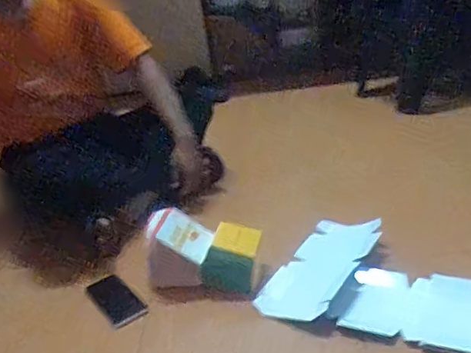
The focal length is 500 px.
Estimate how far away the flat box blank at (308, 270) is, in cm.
101.2
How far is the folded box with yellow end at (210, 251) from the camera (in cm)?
102.3
